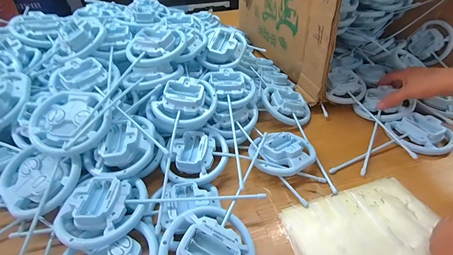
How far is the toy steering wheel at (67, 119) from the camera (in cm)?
34.3
